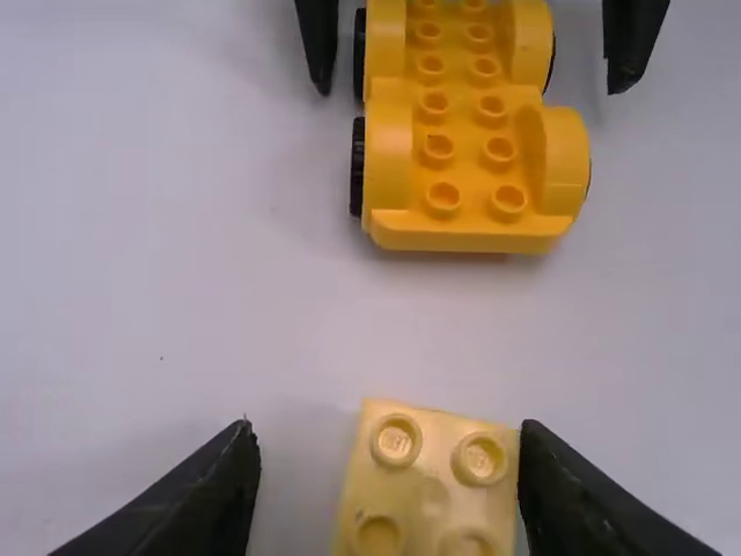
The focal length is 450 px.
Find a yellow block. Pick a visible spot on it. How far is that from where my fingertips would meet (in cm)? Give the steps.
Where the fingertips would meet: pixel (382, 446), depth ≈ 9.5 cm
Yellow block: pixel (431, 483), depth ≈ 8.0 cm
Ahead = object depth − fingertip depth = 8.0 − 9.5 = -1.5 cm
Right of the fingertips ≈ 0.9 cm
Down from the fingertips ≈ 0.1 cm
Straight-line distance = √(ahead² + right² + down²) = √((-1.5)² + 0.9² + 0.1²) = 1.8 cm
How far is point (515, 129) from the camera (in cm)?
12.0
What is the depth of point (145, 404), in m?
0.106
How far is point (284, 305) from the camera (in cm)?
12.0
